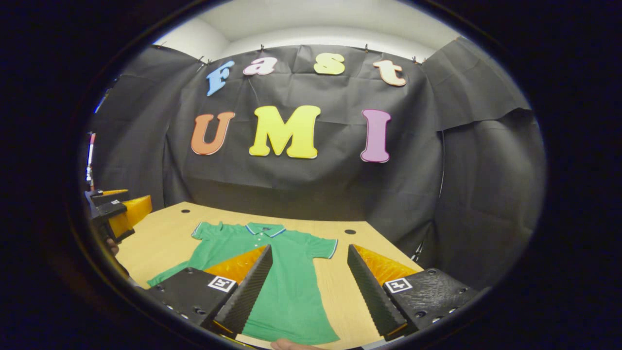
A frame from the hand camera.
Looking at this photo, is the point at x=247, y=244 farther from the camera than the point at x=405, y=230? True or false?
False.
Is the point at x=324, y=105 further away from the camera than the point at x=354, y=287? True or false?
True.
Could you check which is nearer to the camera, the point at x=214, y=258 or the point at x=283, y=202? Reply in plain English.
The point at x=214, y=258 is in front.
